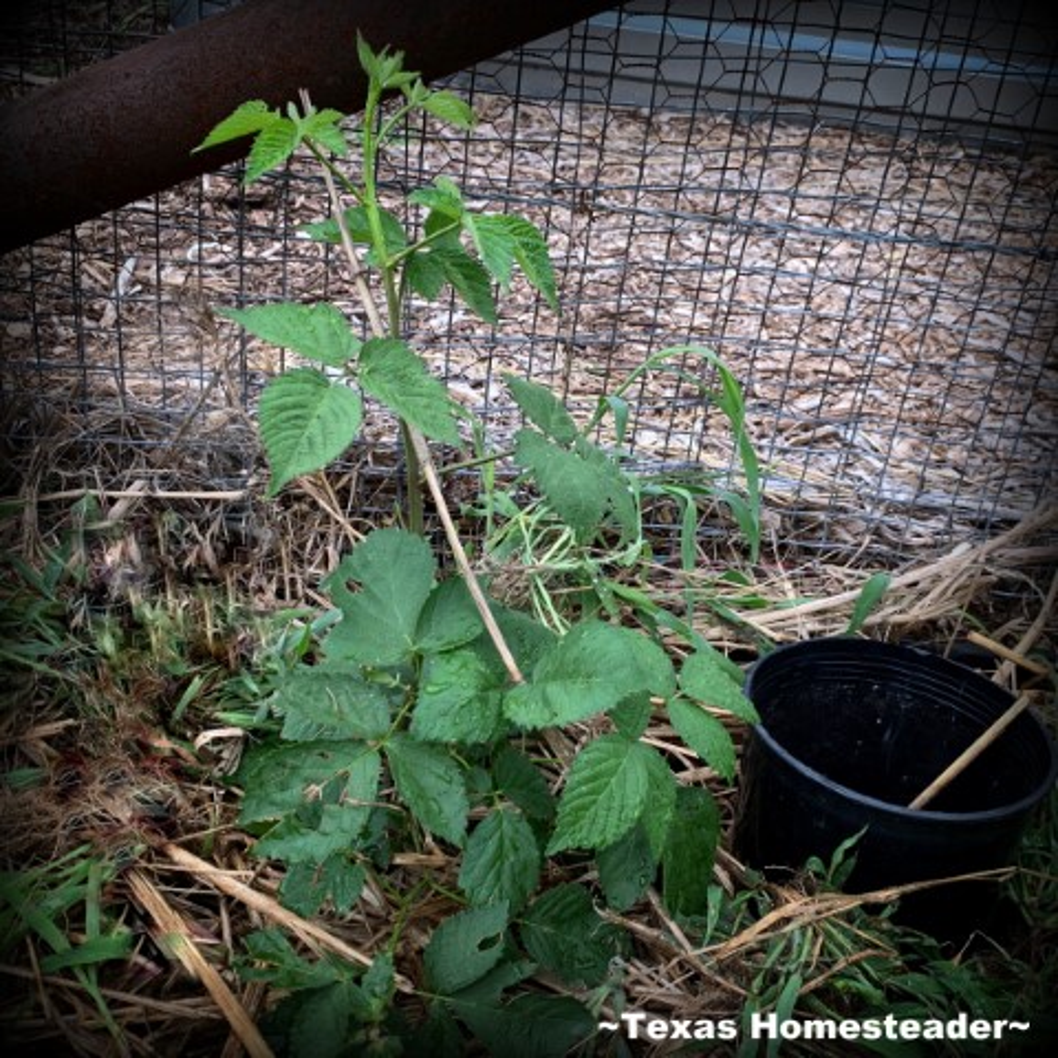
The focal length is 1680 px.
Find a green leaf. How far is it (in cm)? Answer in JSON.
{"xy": [587, 675], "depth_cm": 88.2}
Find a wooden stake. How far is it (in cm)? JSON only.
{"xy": [970, 752], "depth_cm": 109.4}
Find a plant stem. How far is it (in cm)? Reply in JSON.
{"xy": [417, 441], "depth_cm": 93.3}
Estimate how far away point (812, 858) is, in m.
1.039
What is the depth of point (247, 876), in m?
1.018
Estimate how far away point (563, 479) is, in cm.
90.4
